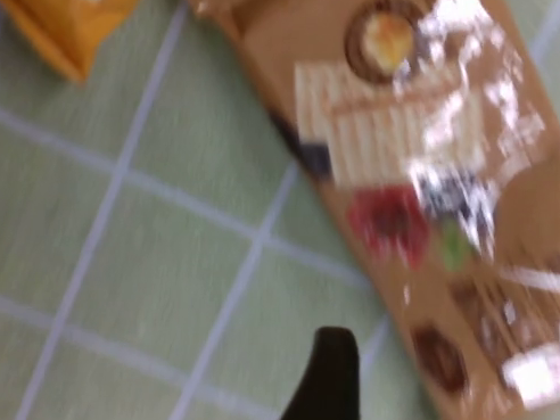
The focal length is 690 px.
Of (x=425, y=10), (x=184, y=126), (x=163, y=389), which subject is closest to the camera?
(x=425, y=10)

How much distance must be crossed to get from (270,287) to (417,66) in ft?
0.232

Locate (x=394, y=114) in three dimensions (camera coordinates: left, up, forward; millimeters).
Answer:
(-28, 23, 165)

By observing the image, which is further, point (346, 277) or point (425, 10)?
point (346, 277)

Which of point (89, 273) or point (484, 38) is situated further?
point (89, 273)

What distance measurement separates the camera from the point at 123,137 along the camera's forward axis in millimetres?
182

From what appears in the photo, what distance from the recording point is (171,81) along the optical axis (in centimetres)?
17.7

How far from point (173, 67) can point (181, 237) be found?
45 millimetres

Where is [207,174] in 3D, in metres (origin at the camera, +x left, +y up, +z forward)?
(0.019, 0.009, 0.182)

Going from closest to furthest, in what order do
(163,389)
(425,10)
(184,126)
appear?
(425,10) → (184,126) → (163,389)

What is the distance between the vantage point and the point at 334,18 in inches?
6.26

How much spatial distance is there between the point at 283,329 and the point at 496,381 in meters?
0.058

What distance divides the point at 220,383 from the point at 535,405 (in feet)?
0.285

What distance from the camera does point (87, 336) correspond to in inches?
7.79

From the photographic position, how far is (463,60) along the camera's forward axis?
0.526 feet

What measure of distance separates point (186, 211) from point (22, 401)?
0.255 ft

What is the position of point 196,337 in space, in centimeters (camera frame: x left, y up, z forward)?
(2.4, -3.6, 19.5)

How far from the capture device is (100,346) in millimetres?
198

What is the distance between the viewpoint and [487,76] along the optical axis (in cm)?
16.1

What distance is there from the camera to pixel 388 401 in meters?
0.194

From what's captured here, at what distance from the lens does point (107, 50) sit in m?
0.177
